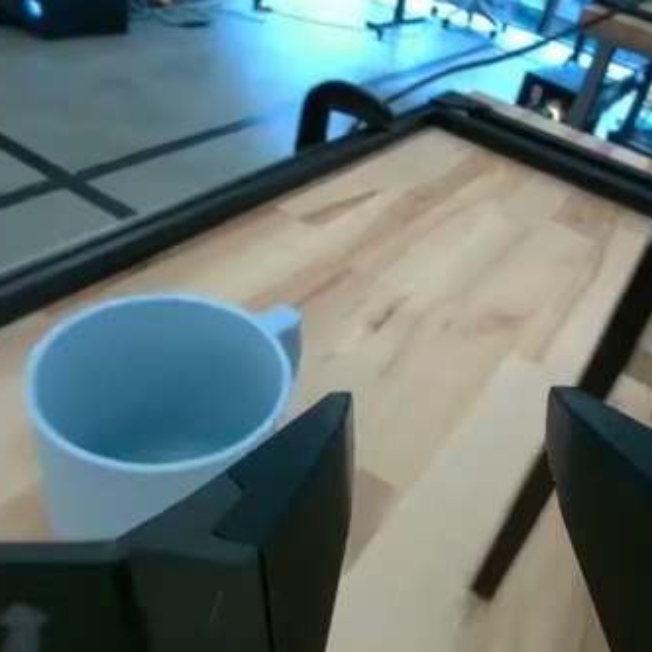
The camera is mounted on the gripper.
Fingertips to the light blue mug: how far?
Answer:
18.6cm
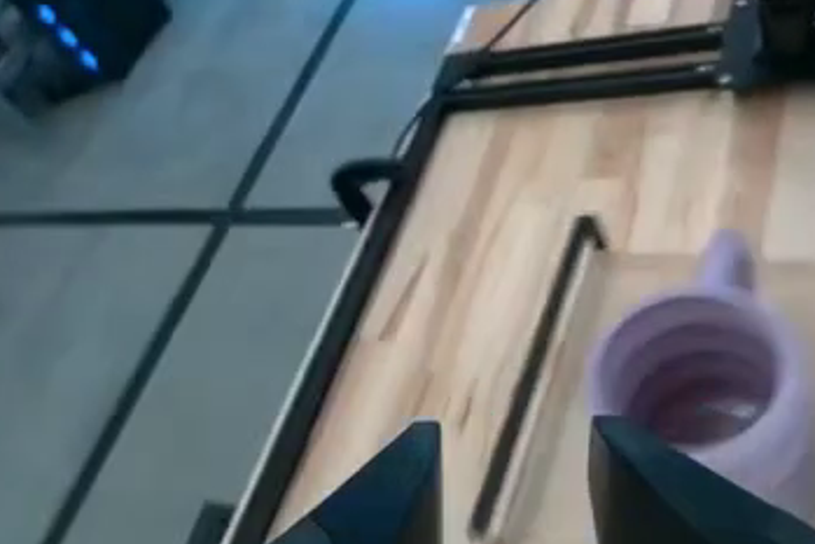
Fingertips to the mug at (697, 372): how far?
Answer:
28.7cm
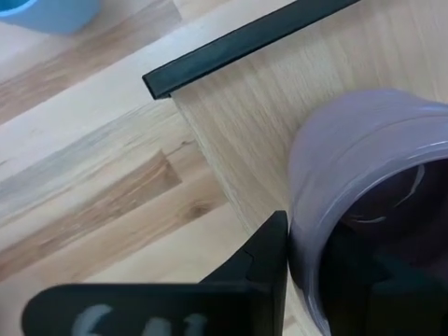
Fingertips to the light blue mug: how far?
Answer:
23.9cm
